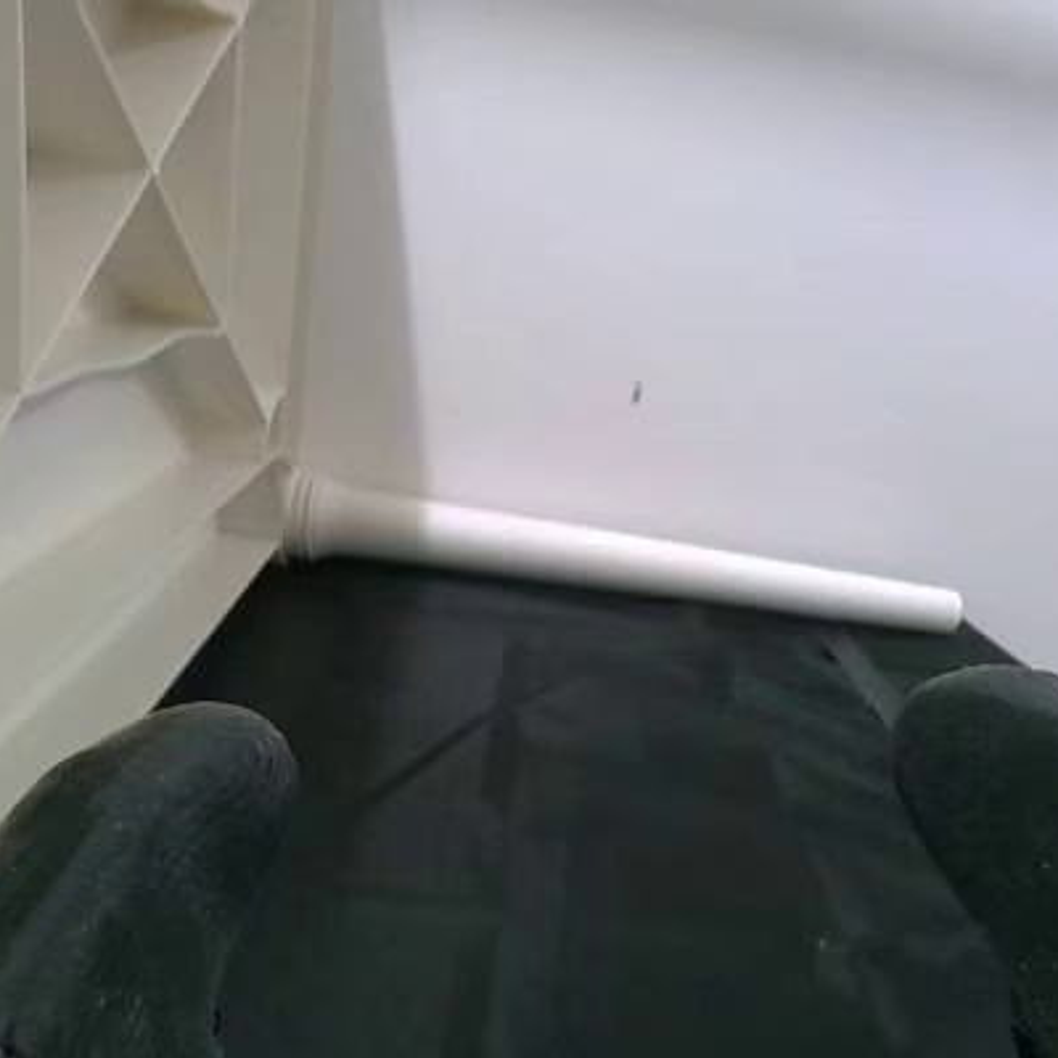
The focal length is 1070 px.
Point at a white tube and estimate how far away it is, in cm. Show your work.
Pixel: (334, 517)
Edge pixels: (290, 513), (940, 632)
Size in the image = sqrt((940 - 290)^2 + (632 - 513)^2) = 661 px
True size ≈ 39.3 cm
Depth = focal length * true size / size in the image = 1070 * 39.3 / 661 = 63.6 cm
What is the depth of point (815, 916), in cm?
39.5
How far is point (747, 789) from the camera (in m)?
0.479
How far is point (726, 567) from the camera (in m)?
0.634
